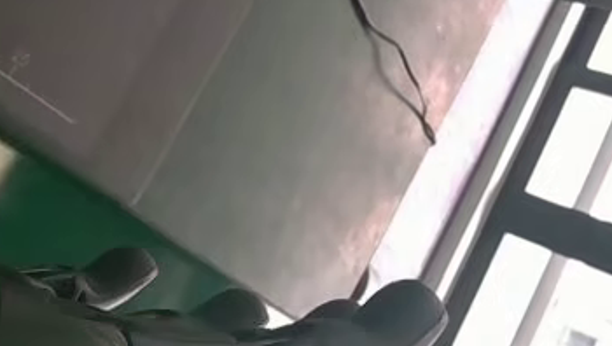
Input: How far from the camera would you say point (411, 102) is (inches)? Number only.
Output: 23.5
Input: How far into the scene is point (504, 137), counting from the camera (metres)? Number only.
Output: 2.397
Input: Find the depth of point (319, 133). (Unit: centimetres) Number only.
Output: 50.3
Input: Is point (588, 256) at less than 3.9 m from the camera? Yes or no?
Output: yes
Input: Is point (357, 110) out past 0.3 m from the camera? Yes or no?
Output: yes
